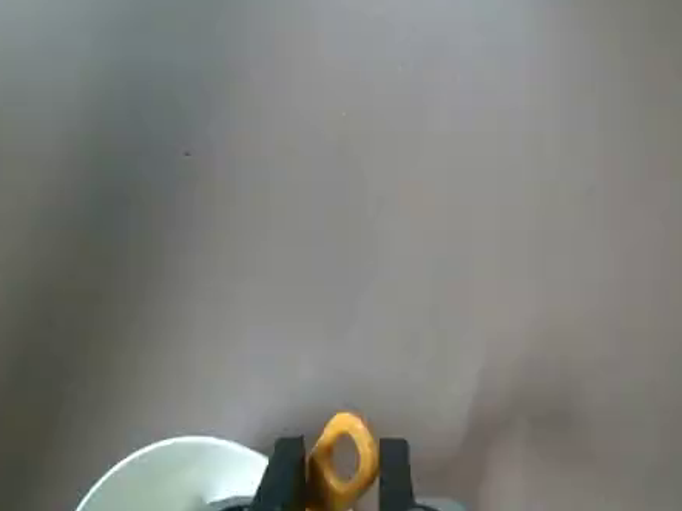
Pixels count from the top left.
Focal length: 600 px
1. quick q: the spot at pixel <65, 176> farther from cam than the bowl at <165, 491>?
Yes.
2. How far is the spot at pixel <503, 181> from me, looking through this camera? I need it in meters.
About 0.215m.
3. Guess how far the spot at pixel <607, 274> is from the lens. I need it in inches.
About 7.6in.
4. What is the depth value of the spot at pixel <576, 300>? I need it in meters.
About 0.194m.
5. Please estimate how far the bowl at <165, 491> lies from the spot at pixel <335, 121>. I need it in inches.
About 6.2in.
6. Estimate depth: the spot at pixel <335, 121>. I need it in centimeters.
About 25.4cm.
